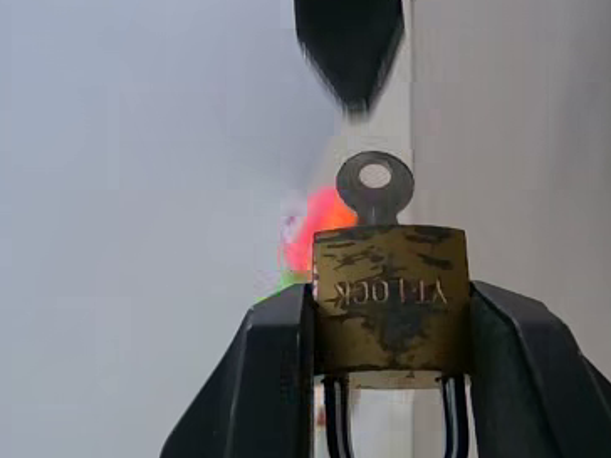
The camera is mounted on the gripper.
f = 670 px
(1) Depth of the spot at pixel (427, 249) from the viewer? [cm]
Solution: 9.3cm
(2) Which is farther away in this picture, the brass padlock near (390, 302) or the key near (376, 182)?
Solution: The key
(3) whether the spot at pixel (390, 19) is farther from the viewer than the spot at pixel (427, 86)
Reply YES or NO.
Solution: NO
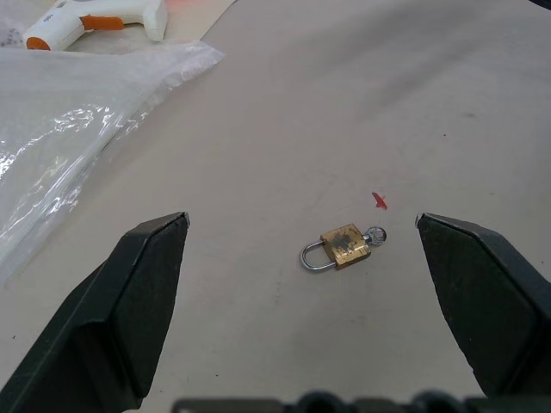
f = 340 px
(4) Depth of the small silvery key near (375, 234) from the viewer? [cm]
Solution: 21.0cm
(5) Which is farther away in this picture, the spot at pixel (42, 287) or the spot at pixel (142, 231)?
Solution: The spot at pixel (42, 287)
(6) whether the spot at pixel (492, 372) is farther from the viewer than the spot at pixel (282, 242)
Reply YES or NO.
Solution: NO
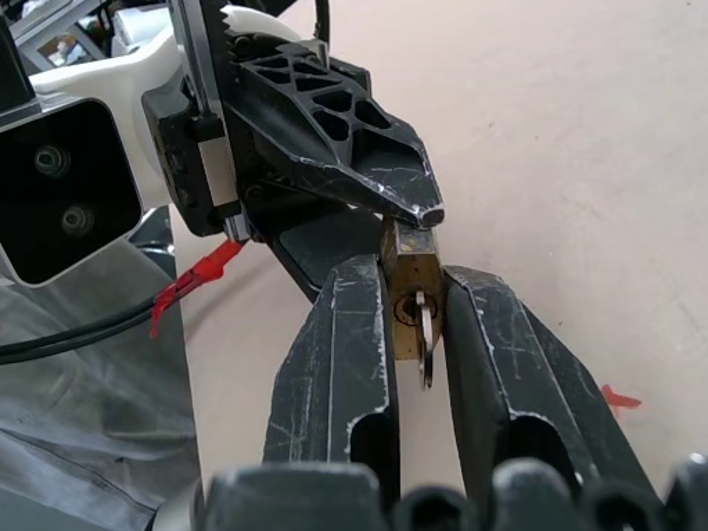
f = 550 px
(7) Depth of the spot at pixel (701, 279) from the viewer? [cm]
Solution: 19.1cm
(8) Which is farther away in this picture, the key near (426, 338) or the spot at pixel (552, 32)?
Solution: The spot at pixel (552, 32)
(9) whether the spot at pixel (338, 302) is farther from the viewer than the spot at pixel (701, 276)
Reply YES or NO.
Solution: NO
